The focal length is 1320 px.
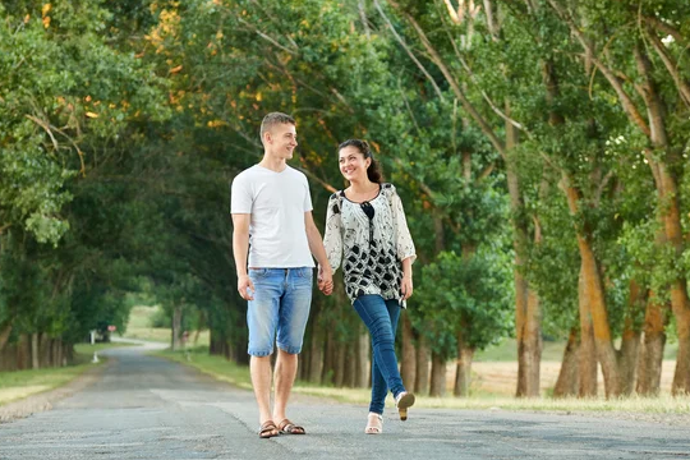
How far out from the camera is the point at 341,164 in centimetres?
960

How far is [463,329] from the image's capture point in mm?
34299

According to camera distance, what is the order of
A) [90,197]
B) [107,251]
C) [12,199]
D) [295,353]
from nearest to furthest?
[295,353] < [12,199] < [90,197] < [107,251]

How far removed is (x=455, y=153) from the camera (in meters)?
33.6

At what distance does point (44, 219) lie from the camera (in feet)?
88.8

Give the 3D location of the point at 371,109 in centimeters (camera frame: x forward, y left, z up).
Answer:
(3140, -62, 286)

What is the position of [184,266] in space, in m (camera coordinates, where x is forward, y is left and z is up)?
(62.11, 7.52, -1.71)

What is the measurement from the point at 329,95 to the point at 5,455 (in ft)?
79.1

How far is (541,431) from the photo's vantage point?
10.4m

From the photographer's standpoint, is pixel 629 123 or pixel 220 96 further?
pixel 220 96

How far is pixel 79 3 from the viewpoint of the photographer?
87.0 feet

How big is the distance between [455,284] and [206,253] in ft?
75.1

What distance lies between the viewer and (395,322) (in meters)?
9.71

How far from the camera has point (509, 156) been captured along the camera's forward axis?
2681 cm

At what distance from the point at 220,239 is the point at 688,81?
29.4 m

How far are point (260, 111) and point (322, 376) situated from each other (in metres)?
16.2

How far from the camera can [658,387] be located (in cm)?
2425

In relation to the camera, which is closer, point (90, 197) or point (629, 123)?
point (629, 123)

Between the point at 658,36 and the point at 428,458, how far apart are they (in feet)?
45.6

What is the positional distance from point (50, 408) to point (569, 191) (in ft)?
33.9

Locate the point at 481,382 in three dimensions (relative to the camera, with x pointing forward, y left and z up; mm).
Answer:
(56432, -5800, -6508)

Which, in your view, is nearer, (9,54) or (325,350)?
(9,54)

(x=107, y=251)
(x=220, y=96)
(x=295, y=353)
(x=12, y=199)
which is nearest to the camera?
(x=295, y=353)
